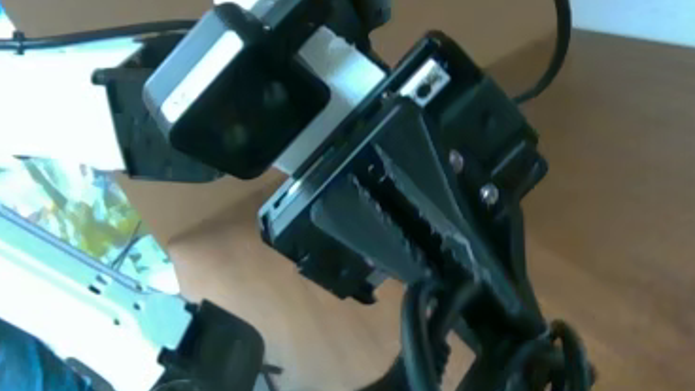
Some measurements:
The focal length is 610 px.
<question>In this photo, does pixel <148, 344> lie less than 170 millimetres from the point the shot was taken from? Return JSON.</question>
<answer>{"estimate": false}</answer>
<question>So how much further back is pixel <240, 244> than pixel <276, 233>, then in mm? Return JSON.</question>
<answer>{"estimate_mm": 670}</answer>
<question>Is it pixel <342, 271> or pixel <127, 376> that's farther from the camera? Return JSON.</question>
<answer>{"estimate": "pixel <127, 376>"}</answer>
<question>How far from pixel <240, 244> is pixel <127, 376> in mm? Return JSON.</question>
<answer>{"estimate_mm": 474}</answer>
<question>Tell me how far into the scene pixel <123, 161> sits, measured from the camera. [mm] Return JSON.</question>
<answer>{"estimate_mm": 322}</answer>
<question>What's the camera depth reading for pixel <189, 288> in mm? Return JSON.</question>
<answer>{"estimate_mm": 847}</answer>
